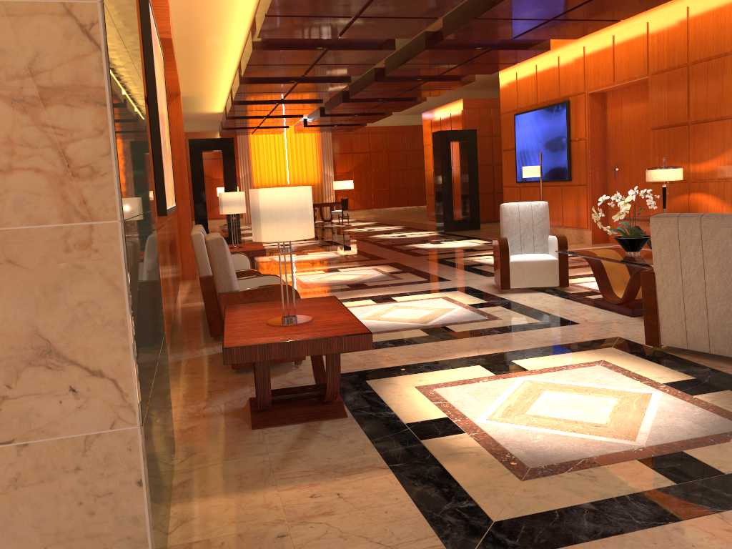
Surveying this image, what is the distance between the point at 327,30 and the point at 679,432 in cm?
667

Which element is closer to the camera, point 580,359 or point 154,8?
point 580,359

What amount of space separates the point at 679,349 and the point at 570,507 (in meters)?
2.46

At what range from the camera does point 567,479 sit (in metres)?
2.62

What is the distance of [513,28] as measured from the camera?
869cm

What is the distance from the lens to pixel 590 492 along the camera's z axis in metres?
2.50

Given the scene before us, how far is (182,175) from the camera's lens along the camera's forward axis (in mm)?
9337

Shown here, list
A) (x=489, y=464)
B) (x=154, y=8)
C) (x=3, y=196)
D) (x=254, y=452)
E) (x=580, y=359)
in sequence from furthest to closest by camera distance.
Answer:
(x=154, y=8), (x=580, y=359), (x=254, y=452), (x=489, y=464), (x=3, y=196)

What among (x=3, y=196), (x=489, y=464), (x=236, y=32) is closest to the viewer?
(x=3, y=196)

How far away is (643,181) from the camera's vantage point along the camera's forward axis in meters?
10.3

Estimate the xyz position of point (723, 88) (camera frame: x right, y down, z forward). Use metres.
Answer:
(4.60, -2.07, 8.15)

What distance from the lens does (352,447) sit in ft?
10.0

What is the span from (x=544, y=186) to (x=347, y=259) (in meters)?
4.35

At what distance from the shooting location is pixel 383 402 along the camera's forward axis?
12.1 ft

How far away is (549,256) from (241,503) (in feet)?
16.8

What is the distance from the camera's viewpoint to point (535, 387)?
3779 millimetres

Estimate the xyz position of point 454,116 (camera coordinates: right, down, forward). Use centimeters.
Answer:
(254, -380, 1820)

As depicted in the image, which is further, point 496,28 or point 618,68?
point 618,68

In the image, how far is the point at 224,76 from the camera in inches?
627

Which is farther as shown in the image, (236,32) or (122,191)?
(236,32)

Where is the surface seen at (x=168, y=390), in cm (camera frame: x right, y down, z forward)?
(-94, 67, 300)

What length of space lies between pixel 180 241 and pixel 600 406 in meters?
7.28

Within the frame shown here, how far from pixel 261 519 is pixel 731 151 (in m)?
7.95
